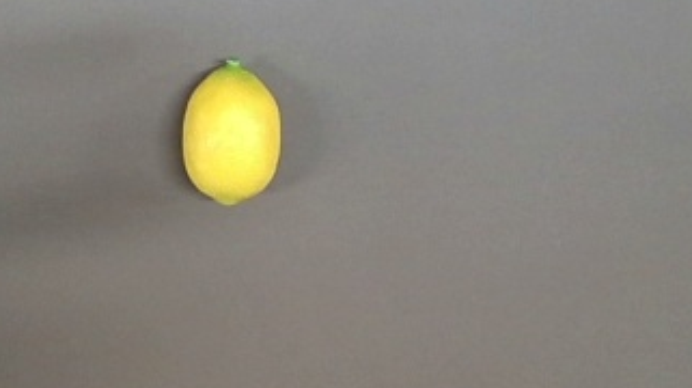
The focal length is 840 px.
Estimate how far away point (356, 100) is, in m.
0.563
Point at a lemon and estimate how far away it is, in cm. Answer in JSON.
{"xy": [233, 111], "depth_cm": 50.5}
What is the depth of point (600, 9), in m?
0.556
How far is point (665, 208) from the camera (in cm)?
58.9
